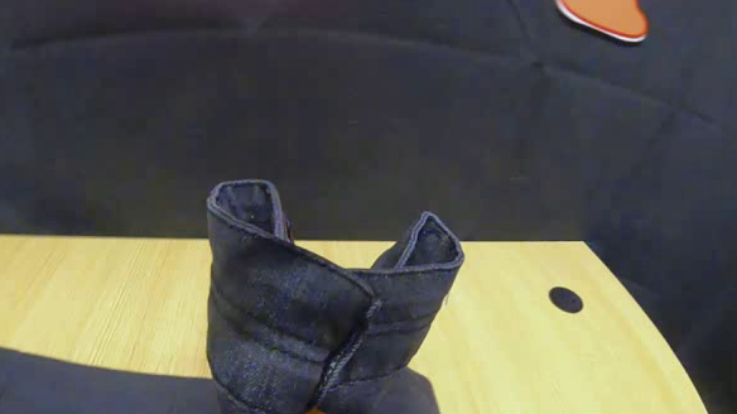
Input: Could you work out the distance between the jeans located at (5,407) and pixel (3,44), in mm?
Output: Approx. 463 mm.
Input: Going by depth from the camera, is pixel (3,44) the nearer one relative to the jeans located at (5,407)? (Y/N)
Output: N.
Input: How far is pixel (449,332) from me, looking through this camera, in mm?
Output: Approx. 406 mm.
Input: From this vantage point, how far off is pixel (521,133), in mm?
Output: Approx. 470 mm.
Input: Need depth of pixel (181,173) from the camera. Give it in mm.
Output: Approx. 444 mm.
